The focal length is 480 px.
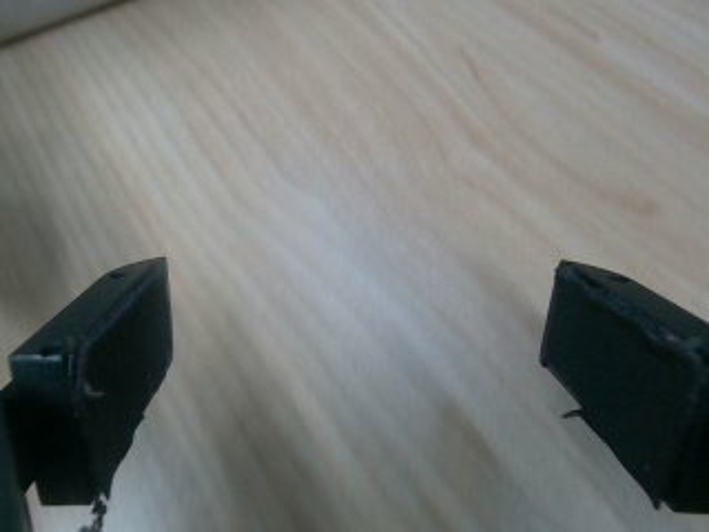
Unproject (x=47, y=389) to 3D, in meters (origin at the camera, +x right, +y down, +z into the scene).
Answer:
(-0.040, 0.016, 0.059)

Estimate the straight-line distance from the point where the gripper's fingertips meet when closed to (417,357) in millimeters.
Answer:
32

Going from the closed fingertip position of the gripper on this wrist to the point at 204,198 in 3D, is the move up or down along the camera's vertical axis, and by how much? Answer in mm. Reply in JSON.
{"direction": "up", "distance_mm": 30}

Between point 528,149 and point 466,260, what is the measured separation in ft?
0.183

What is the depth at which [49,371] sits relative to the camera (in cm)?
5.8

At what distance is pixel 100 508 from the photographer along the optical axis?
104 mm

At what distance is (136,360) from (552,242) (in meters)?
0.129

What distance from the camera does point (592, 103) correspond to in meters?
0.195

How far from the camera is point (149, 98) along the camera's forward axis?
0.569 ft

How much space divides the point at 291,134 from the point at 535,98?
0.096m

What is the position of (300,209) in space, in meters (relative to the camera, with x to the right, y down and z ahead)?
(-0.018, -0.018, 0.154)

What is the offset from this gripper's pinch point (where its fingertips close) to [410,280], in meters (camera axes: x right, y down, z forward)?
(0.018, -0.004, 0.032)

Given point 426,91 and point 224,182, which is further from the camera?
point 426,91

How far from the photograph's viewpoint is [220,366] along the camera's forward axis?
125 millimetres

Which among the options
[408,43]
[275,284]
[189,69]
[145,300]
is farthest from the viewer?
[408,43]

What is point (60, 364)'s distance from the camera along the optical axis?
5.8 centimetres

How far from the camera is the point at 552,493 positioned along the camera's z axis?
11.9cm

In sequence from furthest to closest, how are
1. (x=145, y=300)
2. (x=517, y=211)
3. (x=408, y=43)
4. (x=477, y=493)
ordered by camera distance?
(x=408, y=43), (x=517, y=211), (x=477, y=493), (x=145, y=300)

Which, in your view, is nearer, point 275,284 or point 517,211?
point 275,284

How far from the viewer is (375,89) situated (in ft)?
0.614

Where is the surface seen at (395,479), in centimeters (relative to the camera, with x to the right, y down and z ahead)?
(1.0, 5.1, 11.6)

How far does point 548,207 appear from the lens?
0.165 m

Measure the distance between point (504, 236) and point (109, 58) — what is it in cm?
16.4

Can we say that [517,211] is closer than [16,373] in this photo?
No

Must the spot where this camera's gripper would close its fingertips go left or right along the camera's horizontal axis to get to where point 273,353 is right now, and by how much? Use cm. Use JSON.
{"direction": "left", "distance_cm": 2.0}

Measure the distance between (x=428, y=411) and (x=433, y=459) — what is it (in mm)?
12

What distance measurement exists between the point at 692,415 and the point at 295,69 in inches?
6.67
